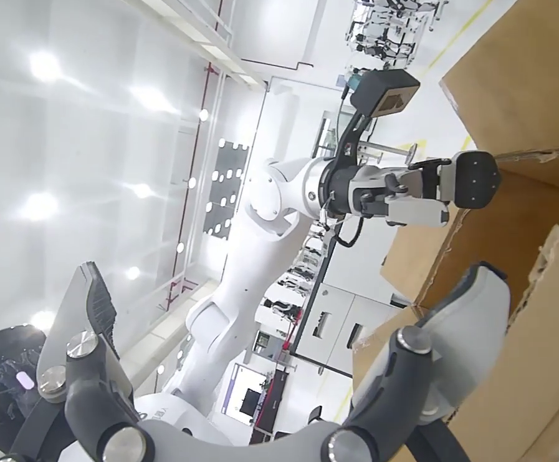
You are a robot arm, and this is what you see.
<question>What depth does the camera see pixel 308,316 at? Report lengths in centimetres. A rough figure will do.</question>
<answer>Maybe 109 cm.</answer>
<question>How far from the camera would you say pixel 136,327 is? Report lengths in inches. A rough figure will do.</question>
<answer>Looks like 204 in.</answer>
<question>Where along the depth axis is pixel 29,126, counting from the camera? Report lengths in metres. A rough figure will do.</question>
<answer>Close to 2.88 m.</answer>
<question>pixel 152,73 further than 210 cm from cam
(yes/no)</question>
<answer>yes</answer>
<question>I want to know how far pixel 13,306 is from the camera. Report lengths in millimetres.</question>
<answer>I'd estimate 3215 mm.</answer>
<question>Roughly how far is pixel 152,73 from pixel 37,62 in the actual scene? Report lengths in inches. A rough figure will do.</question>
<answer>approx 62 in</answer>
